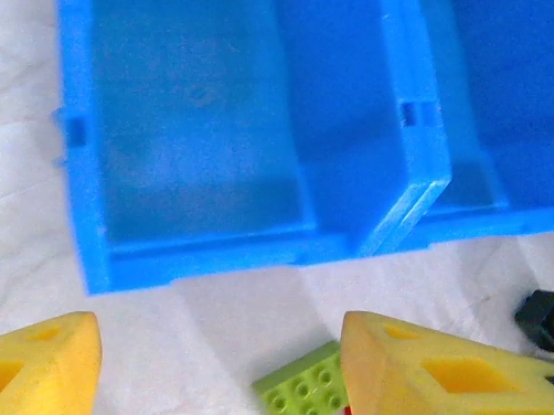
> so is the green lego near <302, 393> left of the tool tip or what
no
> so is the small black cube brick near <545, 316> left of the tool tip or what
no
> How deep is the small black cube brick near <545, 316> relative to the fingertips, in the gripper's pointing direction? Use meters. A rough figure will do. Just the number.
0.16
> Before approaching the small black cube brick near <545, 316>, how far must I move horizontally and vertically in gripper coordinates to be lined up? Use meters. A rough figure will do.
0.23 to the right, 0.15 down
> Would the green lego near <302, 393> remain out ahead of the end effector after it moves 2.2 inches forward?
yes
